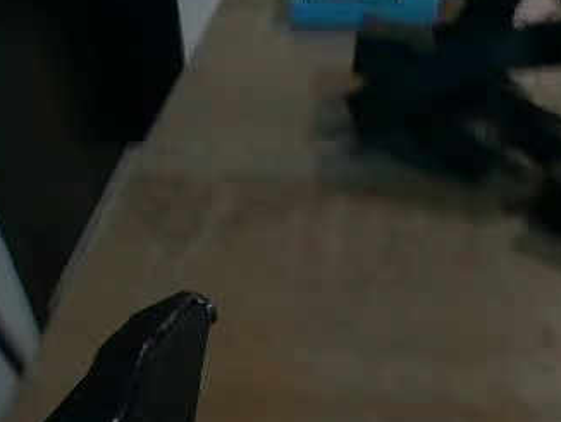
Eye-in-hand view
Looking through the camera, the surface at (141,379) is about 8.2 cm away.
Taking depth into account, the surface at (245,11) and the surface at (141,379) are 32.3 cm apart.
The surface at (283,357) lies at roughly 18.7 cm from the camera.
